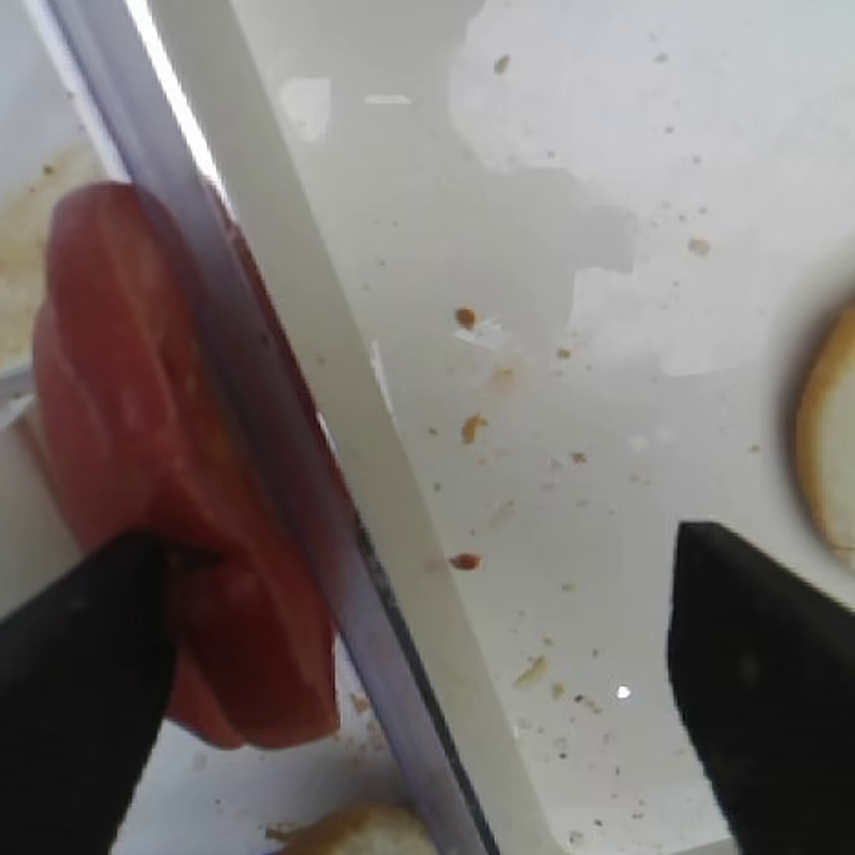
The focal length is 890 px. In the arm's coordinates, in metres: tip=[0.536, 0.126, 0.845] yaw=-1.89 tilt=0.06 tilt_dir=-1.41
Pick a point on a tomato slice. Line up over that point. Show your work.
Tomato slice: pixel (149, 454)
Going straight down, the gripper lands at: (403, 420)
Offset right in the image ≈ -0.036 m
Offset up in the image ≈ 0.019 m, ignoring height (the point only appears below the landing spot because of the viewpoint)
Image right, in the arm's axes = (cos(yaw), sin(yaw)) = (cos(-1.89), sin(-1.89)) = (-0.314, -0.949)
Image up, in the arm's axes = (-sin(yaw), cos(yaw)) = (0.949, -0.314)
Move = offset right · image right + offset up · image up = -0.036 · (-0.314, -0.949) + 0.019 · (0.949, -0.314) = (0.029, 0.028) m
Target = tip + move = (0.536, 0.126) + (0.029, 0.028) = (0.565, 0.154) m
Distance to move = √(0.029² + 0.028²) = 0.040 m
Lined up to begin with (within 0.02 m)? 0.040 ≥ 0.02, so no
